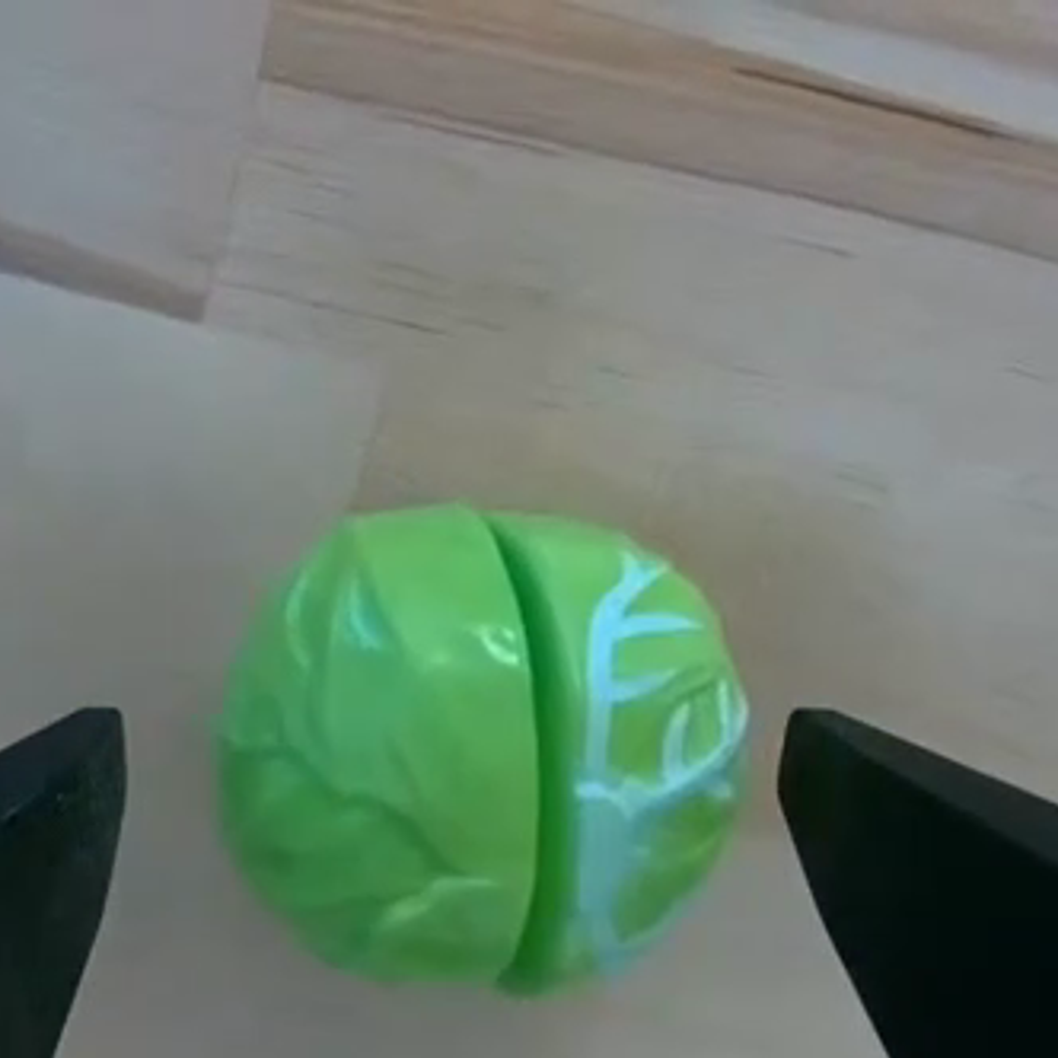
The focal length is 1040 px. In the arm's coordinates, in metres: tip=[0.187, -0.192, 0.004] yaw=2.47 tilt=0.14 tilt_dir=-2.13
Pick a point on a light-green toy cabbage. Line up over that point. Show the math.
Light-green toy cabbage: at (492, 750)
Spot straight below the gripper: (479, 764)
Error right in the picture ≈ -0.001 m
Error up in the picture ≈ 0.007 m
Picture right, in the arm's axes = (cos(yaw), sin(yaw)) = (cos(2.47), sin(2.47)) = (-0.783, 0.622)
Picture up, in the arm's axes = (-sin(yaw), cos(yaw)) = (-0.622, -0.783)
Move = error right · picture right + error up · picture up = -0.001 · (-0.783, 0.622) + 0.007 · (-0.622, -0.783) = (-0.004, -0.006) m
Goal = tip + move = (0.187, -0.192) + (-0.004, -0.006) = (0.183, -0.198) m
Length of the move = √((-0.004)² + (-0.006)²) = 0.007 m
Lined up already (within 0.02 m)? 0.007 < 0.02, so yes
